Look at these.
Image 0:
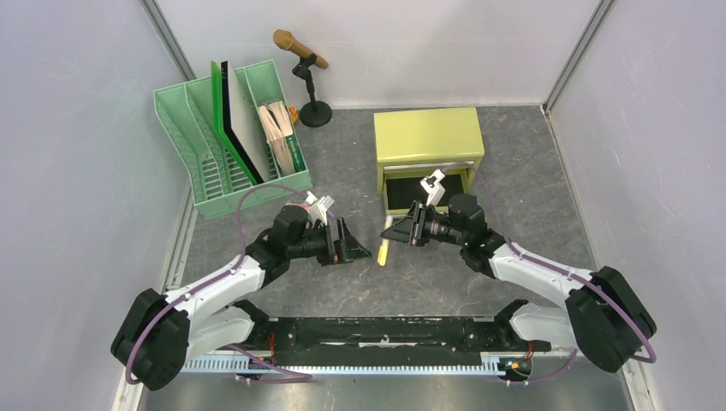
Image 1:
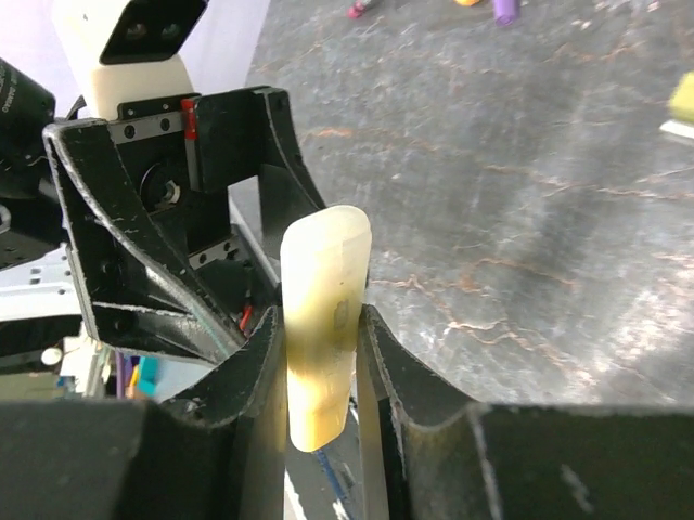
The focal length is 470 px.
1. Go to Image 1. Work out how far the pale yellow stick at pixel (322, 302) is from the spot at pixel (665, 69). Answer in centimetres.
roughly 19.9cm
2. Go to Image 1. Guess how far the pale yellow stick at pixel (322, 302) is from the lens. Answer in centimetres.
roughly 12.3cm
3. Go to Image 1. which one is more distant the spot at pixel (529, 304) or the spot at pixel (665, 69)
the spot at pixel (529, 304)
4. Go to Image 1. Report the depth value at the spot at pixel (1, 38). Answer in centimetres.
roughly 54.1cm
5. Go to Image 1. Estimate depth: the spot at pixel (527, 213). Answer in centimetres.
roughly 26.2cm
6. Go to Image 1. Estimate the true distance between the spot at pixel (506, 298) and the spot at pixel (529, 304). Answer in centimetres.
roughly 1.4cm
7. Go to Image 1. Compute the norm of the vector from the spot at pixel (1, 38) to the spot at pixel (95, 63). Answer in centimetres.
roughly 49.5cm
